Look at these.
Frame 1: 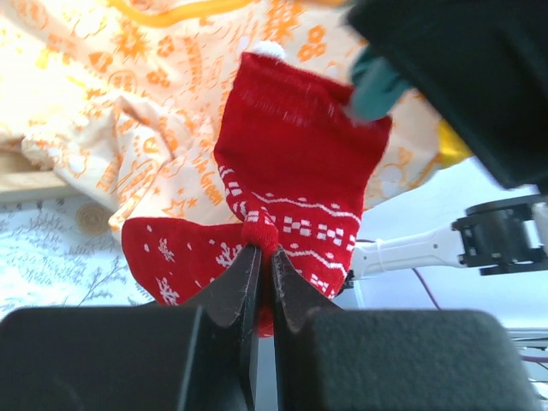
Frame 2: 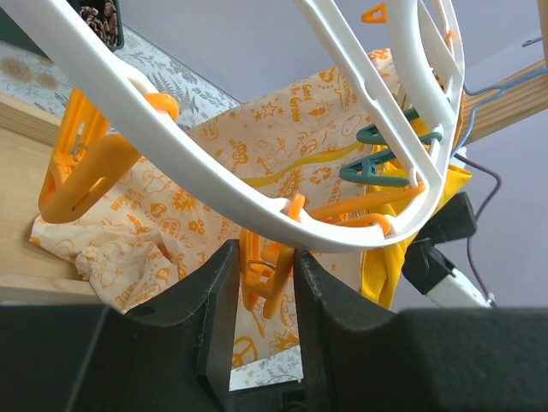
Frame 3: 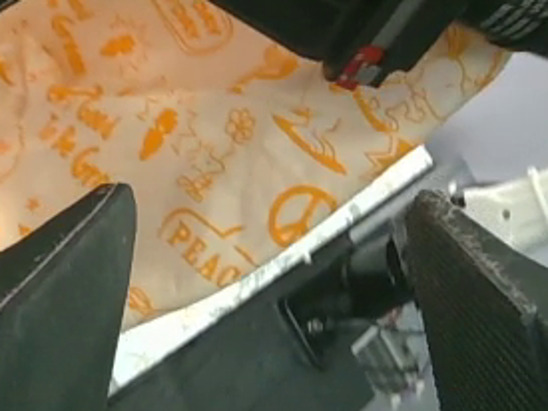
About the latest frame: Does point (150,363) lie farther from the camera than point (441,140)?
no

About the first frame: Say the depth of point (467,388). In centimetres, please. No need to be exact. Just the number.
3

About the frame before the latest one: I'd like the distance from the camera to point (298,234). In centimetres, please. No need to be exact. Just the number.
12

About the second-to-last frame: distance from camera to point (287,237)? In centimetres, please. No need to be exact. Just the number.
12

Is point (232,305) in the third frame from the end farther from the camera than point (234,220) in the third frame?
no

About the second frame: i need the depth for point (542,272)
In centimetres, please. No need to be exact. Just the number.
73

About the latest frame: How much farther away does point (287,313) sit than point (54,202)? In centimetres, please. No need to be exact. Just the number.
31

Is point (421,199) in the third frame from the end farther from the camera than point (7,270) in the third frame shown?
yes

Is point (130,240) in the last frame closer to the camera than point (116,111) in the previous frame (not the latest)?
no

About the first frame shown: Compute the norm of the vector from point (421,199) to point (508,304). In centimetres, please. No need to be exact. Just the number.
30

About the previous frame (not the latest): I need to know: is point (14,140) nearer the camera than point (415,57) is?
no

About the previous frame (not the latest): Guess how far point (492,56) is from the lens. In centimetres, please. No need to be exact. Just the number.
90

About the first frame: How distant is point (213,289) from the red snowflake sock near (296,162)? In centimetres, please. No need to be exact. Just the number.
8

